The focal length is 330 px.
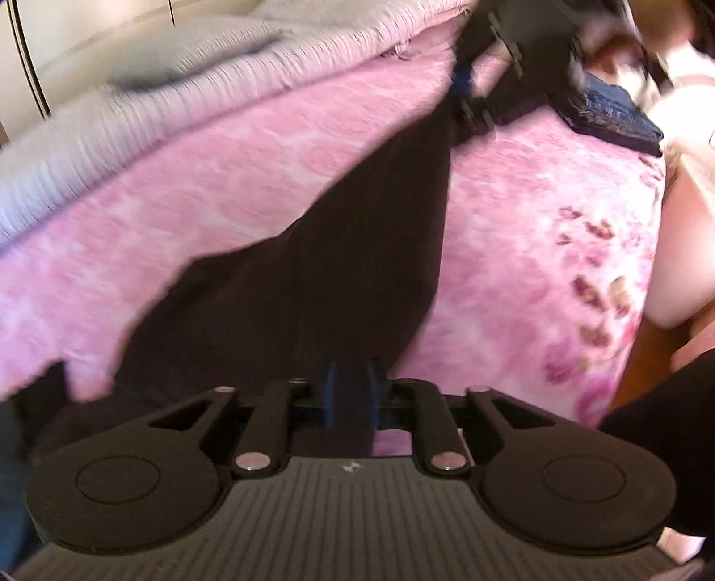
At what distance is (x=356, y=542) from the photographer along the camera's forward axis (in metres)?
0.04

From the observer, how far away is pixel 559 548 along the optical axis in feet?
0.12

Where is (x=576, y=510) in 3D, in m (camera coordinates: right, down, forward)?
(0.041, 0.040, 0.042)

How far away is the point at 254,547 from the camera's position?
0.04 meters

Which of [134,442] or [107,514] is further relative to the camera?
[134,442]

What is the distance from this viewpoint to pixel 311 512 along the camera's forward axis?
4.8 cm

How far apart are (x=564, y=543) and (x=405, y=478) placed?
3.3 cm

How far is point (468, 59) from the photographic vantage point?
0.16 meters

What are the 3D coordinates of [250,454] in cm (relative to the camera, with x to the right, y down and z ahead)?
(-2.1, 3.3, 6.1)

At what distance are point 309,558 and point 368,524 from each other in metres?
0.01

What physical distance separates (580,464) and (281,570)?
0.06 m

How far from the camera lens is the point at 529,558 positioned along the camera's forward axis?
0.114ft

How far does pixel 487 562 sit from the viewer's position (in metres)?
0.04

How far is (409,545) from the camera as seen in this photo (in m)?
0.04

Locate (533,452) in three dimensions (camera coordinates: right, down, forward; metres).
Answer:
(0.036, 0.032, 0.056)

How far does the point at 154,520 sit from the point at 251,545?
19mm

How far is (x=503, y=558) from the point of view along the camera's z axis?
0.119 ft

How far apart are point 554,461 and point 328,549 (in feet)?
0.15
